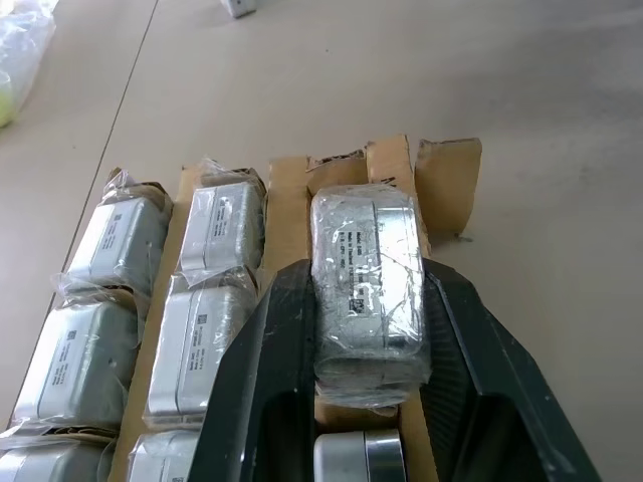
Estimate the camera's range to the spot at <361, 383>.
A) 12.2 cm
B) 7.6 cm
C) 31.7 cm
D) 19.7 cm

B

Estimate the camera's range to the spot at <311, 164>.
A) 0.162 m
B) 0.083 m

A

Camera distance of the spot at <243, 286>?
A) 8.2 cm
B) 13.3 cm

B

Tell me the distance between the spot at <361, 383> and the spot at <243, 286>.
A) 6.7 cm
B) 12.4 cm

A

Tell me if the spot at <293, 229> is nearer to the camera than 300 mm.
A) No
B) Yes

B

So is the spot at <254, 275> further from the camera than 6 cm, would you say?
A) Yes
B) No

A

